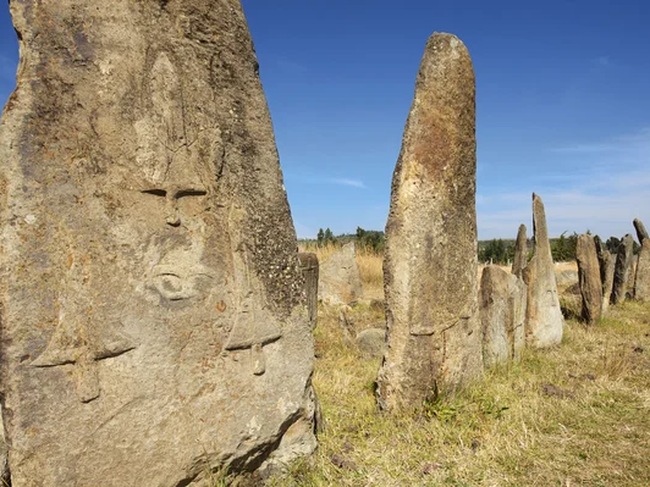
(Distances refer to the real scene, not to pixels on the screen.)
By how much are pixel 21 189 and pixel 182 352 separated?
3.58 feet

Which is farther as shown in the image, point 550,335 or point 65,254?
point 550,335

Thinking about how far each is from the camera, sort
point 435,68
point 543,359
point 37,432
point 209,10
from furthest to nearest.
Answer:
point 543,359 → point 435,68 → point 209,10 → point 37,432

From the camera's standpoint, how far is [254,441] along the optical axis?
9.71 feet

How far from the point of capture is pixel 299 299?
321 centimetres

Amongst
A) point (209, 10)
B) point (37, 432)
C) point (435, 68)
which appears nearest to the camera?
point (37, 432)

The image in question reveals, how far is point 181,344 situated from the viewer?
109 inches

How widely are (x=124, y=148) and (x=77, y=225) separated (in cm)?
45

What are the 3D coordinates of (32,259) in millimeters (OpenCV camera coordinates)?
(-1335, 73, 2433)

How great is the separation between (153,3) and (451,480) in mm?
3158

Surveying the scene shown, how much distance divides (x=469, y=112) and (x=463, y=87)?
0.22m

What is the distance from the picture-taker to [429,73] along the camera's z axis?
3.98 meters

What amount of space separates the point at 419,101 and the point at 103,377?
9.33 feet

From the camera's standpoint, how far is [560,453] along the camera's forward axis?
3.36 m

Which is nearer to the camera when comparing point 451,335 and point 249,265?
point 249,265

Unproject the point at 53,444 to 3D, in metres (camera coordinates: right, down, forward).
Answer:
(-1.25, 0.93, 2.44)

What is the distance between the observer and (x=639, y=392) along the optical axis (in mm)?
4503

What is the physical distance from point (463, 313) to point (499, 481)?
4.56 ft

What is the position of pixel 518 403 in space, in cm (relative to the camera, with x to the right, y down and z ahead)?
(151, 125, 403)

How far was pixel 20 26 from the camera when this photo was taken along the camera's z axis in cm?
246

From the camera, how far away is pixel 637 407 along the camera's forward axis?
4163 millimetres

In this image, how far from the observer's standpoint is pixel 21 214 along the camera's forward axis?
2.41 meters

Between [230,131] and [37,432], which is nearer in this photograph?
[37,432]
